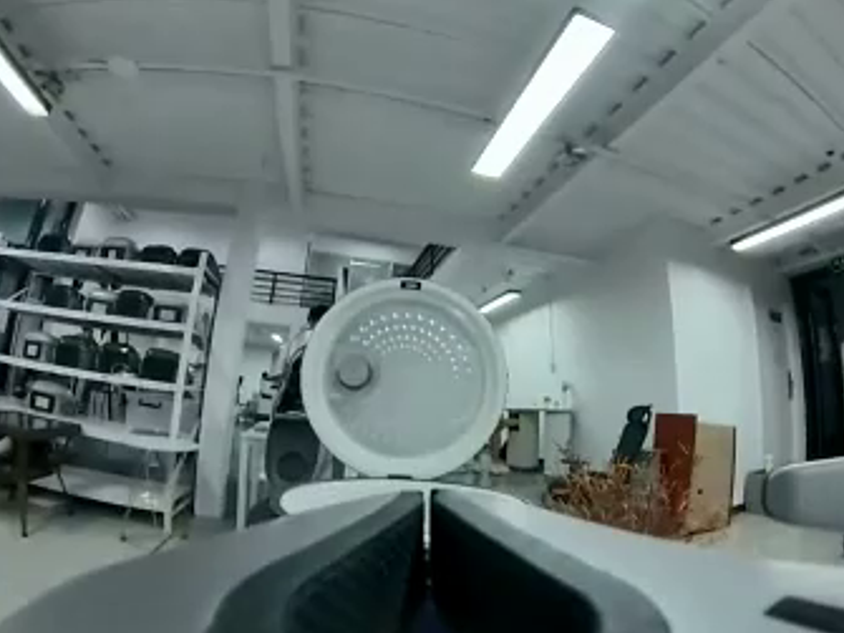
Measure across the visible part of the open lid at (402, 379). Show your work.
True span: about 26.3 cm
Opposite edges: (303, 379), (505, 379)
Span in the image = 505 - 303 = 202 px
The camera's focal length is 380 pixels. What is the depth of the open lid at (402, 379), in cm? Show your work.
Depth = focal length * true span / span in the image = 380 * 26.3 / 202 = 49.5 cm
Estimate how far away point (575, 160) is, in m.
2.540
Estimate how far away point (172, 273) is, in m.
2.458
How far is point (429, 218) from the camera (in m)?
3.597
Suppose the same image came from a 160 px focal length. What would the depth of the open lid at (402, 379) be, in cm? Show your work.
Depth = focal length * true span / span in the image = 160 * 26.3 / 202 = 20.8 cm
